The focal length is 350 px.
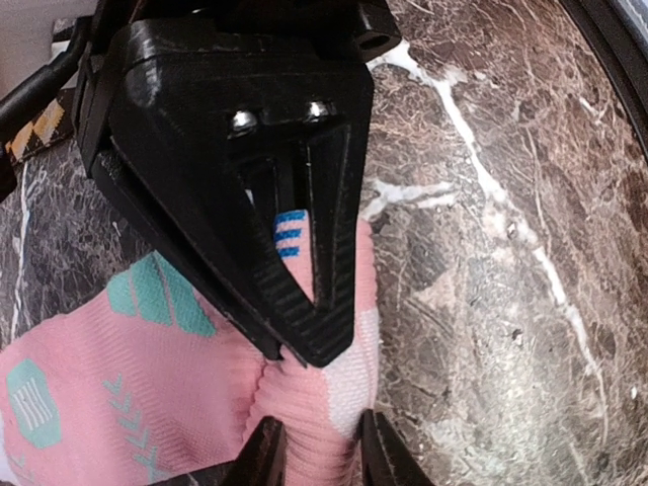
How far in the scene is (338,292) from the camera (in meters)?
0.087

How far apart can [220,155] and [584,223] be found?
13.8 centimetres

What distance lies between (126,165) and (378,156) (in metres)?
0.090

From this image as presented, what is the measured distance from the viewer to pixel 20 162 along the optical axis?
160 millimetres

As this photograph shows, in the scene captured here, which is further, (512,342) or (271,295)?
(512,342)

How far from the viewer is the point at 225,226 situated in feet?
0.217

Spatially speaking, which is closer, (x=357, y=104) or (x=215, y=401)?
(x=357, y=104)

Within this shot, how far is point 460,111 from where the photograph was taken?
0.127m

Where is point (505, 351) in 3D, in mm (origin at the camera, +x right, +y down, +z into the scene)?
(70, 39, 110)

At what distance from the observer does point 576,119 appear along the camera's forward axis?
11.9 centimetres

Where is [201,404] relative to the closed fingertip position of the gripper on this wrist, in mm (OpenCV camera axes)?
(-44, 4, 21)

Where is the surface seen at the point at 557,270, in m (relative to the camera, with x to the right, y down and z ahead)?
(0.093, 0.010, 0.112)

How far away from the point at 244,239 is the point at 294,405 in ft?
0.163

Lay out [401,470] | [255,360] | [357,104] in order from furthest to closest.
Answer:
[255,360], [357,104], [401,470]

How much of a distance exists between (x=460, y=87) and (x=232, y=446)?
0.555 ft

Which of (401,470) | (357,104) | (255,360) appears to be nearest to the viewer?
(401,470)

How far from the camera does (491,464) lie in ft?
0.338

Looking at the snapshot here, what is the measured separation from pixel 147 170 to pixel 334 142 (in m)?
0.048

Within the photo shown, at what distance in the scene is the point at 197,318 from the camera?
11.3cm

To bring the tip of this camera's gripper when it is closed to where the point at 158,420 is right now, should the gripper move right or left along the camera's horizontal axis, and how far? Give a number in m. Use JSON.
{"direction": "left", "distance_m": 0.064}

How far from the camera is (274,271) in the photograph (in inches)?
2.95

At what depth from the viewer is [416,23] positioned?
13.8cm

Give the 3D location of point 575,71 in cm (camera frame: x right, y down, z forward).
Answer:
(12.8, -8.5, 12.3)

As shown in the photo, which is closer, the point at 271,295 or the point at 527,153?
the point at 271,295

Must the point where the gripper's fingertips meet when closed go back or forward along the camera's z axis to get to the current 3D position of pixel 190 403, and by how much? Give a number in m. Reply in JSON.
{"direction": "forward", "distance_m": 0.022}

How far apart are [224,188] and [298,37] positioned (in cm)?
4.2

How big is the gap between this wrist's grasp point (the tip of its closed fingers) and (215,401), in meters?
0.043
